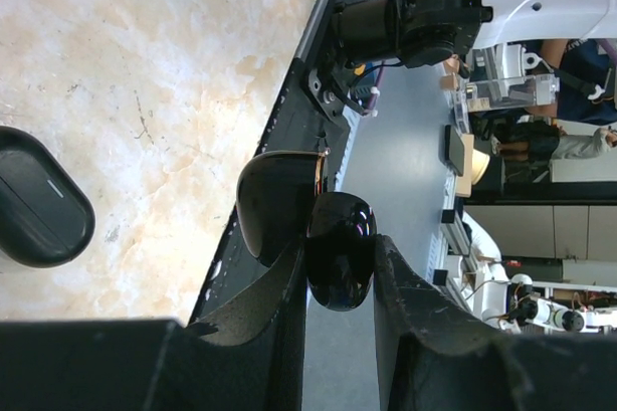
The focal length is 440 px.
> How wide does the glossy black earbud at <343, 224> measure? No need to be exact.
The glossy black earbud at <343, 224>: about 0.02 metres.
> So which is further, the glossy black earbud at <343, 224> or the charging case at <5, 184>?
It would be the charging case.
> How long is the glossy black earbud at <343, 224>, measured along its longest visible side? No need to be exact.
Approximately 0.04 metres.
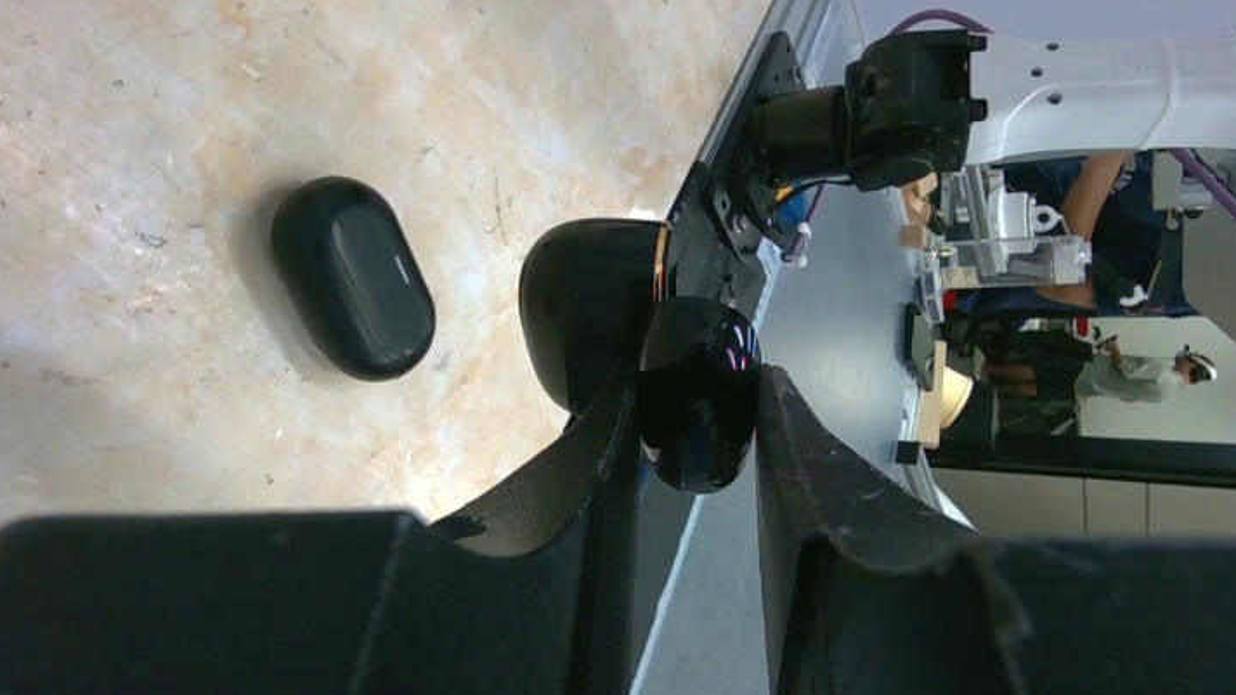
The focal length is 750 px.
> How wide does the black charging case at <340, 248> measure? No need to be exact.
The black charging case at <340, 248>: about 0.04 metres.
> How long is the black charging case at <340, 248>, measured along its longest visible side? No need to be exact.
Approximately 0.06 metres.
